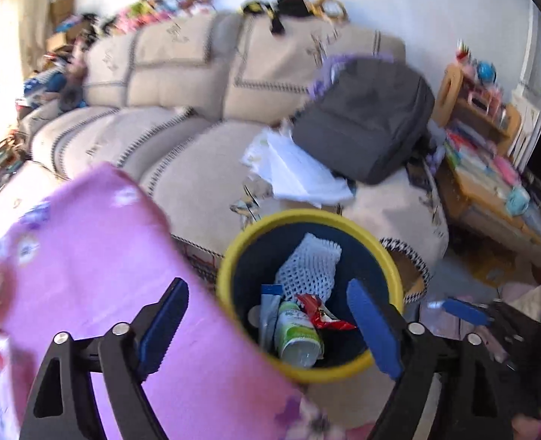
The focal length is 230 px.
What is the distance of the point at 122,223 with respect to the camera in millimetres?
232

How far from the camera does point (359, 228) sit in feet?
1.052

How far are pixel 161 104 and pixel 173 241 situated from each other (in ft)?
3.819

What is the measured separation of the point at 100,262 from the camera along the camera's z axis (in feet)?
0.638

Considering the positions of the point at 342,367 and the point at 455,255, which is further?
the point at 455,255

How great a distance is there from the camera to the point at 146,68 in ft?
3.308

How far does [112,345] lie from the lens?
0.056 meters

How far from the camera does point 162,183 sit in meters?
0.665

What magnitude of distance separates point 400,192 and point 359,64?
0.448 meters

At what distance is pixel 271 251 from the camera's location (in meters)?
0.340

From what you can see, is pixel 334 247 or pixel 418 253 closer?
pixel 334 247

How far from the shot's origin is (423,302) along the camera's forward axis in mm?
880

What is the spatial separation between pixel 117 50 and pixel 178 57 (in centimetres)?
61.8

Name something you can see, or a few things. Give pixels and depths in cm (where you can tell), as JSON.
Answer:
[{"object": "red packet", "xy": [322, 312], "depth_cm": 32.7}, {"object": "green-and-white bottle", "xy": [296, 337], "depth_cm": 26.1}, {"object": "sofa", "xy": [200, 135], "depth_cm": 84.5}, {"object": "yellow-rimmed bin", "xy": [230, 259], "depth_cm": 26.9}, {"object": "white foam net", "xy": [307, 273]}, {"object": "purple-covered worktop", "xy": [91, 274], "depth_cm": 18.2}]

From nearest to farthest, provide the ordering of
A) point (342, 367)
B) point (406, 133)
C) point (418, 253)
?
point (342, 367), point (418, 253), point (406, 133)

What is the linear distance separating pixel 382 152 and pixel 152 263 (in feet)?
1.751

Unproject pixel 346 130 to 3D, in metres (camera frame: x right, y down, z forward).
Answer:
(0.202, -0.236, 0.559)

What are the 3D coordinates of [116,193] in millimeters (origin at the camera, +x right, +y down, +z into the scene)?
(-207, -36, 260)
